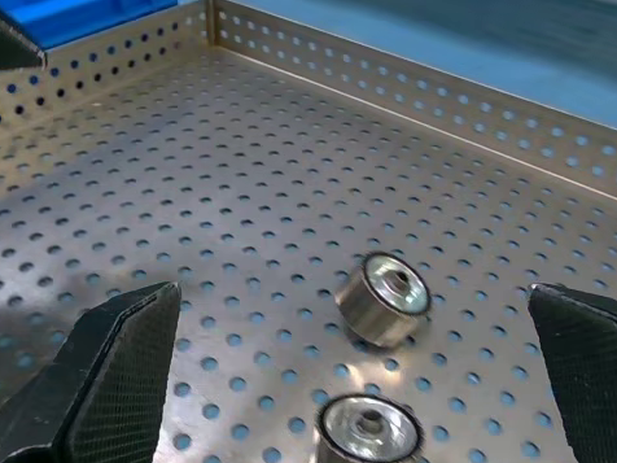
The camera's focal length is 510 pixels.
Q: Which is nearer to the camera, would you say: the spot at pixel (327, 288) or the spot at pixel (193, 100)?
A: spot at pixel (327, 288)
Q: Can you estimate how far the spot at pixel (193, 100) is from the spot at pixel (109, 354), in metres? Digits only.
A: 0.321
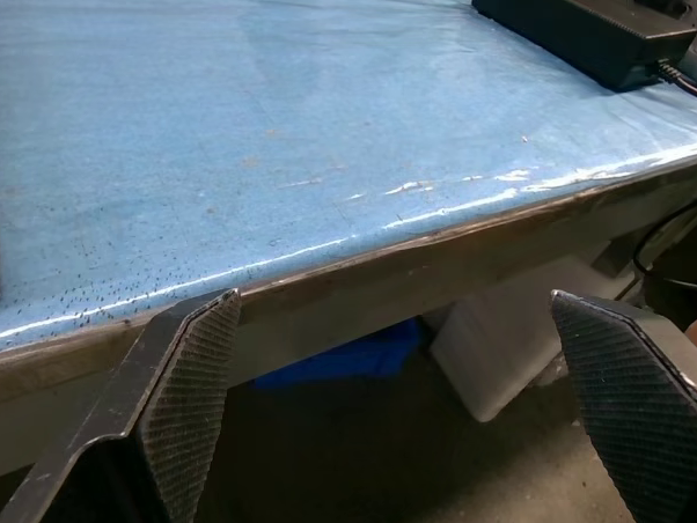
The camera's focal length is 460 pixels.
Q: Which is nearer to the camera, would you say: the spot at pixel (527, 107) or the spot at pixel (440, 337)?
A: spot at pixel (527, 107)
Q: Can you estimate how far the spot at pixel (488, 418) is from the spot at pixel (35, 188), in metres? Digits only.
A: 0.913
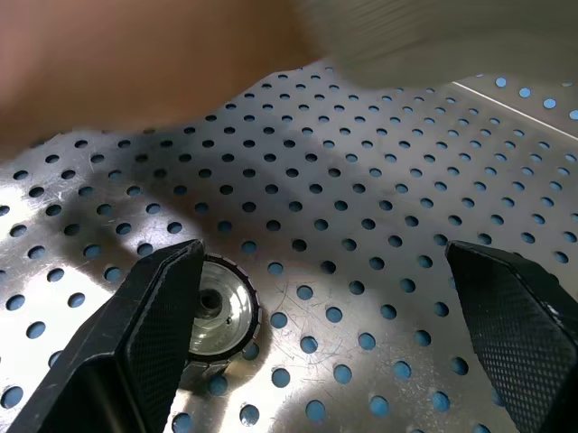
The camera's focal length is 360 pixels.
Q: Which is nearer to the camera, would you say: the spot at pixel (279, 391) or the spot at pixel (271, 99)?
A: spot at pixel (279, 391)
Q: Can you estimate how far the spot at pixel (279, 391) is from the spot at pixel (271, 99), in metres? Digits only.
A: 0.158
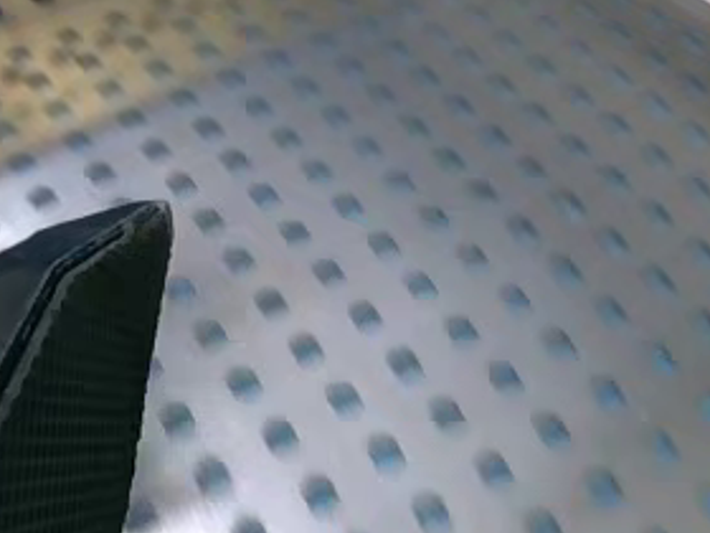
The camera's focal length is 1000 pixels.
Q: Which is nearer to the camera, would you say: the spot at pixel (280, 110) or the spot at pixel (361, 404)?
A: spot at pixel (361, 404)
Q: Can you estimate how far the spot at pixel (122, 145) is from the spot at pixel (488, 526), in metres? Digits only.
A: 0.133
